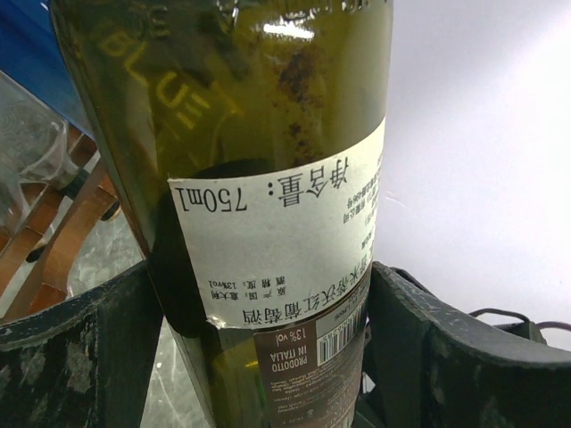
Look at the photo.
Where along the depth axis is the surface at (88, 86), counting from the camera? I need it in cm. Depth: 7 cm.
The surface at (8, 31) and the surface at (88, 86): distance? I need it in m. The distance is about 0.18 m.
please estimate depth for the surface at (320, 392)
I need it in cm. 12 cm or so.
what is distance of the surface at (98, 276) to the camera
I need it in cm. Roughly 50 cm from the viewpoint.
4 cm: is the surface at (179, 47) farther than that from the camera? Yes
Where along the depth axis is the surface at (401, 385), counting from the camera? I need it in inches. I'd say 4 in.
